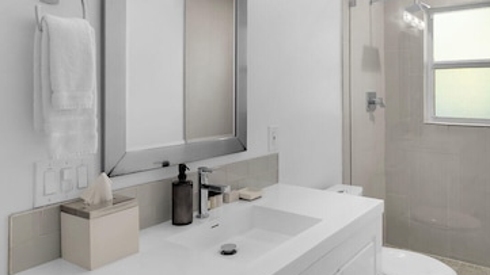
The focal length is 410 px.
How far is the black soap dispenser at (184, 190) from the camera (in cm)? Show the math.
Endpoints: (182, 163), (182, 226)
Actual span: about 21.8 cm
Span in the image = 226 - 163 = 63 px
Depth = focal length * actual span / span in the image = 410 * 21.8 / 63 = 141.9 cm
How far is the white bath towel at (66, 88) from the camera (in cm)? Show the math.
Endpoints: (66, 17), (65, 160)
Actual span: about 37.5 cm
Span in the image = sqrt((66 - 65)^2 + (160 - 17)^2) = 143 px
Depth = focal length * actual span / span in the image = 410 * 37.5 / 143 = 107.5 cm
